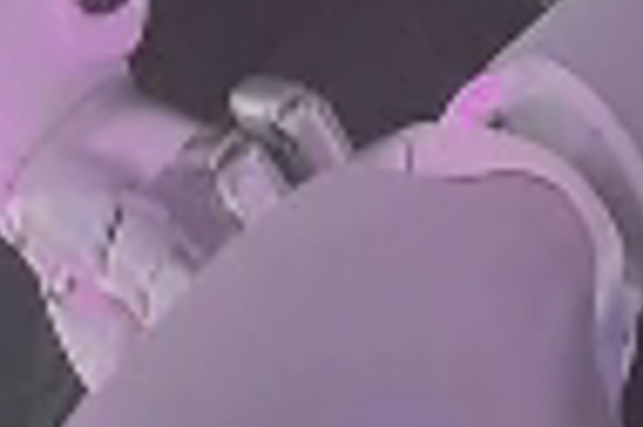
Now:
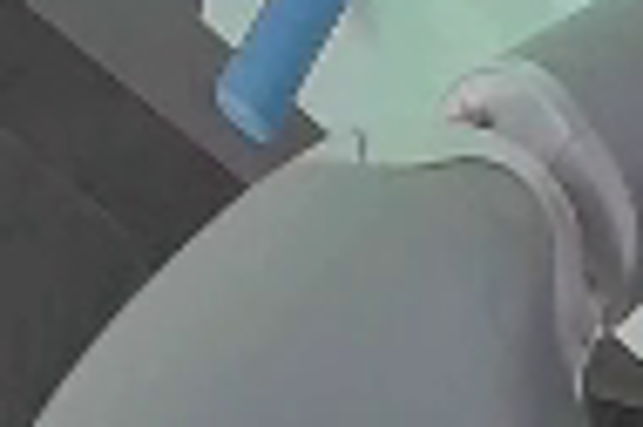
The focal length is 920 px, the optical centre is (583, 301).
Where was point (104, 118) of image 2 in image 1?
out of view
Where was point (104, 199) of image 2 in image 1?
out of view
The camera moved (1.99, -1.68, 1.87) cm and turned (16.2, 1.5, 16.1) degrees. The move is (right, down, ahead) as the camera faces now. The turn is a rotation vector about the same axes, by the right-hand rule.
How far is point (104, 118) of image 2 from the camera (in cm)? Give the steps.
In image 1: out of view, so can't triangulate
Depth by eye ~ 116.8 cm
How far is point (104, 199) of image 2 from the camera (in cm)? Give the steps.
In image 1: out of view, so can't triangulate
Depth by eye ~ 115.9 cm
